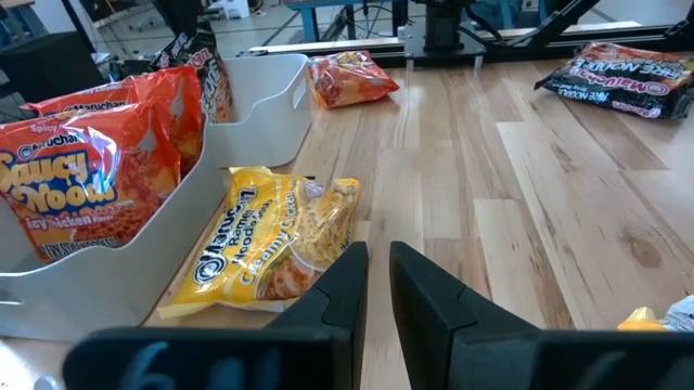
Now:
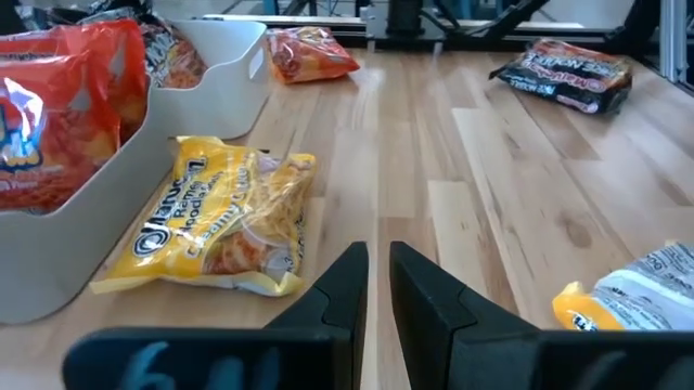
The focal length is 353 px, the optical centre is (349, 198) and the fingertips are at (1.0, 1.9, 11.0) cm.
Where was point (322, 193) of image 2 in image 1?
[367, 216]
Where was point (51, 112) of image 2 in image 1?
[124, 153]
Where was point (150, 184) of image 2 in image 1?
[206, 214]
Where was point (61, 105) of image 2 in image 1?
[132, 147]
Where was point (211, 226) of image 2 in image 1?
[263, 254]
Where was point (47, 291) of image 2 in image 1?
[120, 314]
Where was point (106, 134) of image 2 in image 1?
[169, 170]
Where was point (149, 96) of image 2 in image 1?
[204, 133]
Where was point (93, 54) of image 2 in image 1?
[157, 100]
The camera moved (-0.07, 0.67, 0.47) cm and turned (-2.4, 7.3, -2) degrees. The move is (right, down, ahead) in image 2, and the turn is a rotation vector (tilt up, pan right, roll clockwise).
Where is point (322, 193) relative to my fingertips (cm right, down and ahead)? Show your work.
Same point in image 1: (367, 216)
Lens distortion: small
With the camera's turn undone = (367, 216) rotated by (2.4, -7.3, 2) degrees = (322, 201)
Shift in y = 201 - 193 = 8 px, too small to triangulate
Depth ≈ 30.1 cm
Right of the camera = (x - centre x) * depth / focal length = (322 - 349) * 30.1 / 353 = -2.3 cm
Down from the camera = (y - centre y) * depth / focal length = (193 - 198) * 30.1 / 353 = -0.4 cm
From the fingertips = (right, down, depth) - fingertips = (-2.3, -0.4, 30.1) - (1.0, 1.9, 11.0) = (-3.3, -2.3, 19.1) cm
Between the fingers? no
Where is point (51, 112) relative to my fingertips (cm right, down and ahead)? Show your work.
Same point in image 1: (124, 153)
Lens distortion: small, but the shift is too small to rely on once the turn is undone
Depth ≈ 22.8 cm
Right of the camera ≈ -19.5 cm
Down from the camera ≈ -5.7 cm
From the fingertips = (right, down, depth) - fingertips = (-19.5, -5.7, 22.8) - (1.0, 1.9, 11.0) = (-20.5, -7.6, 11.8) cm
Between the fingers? no
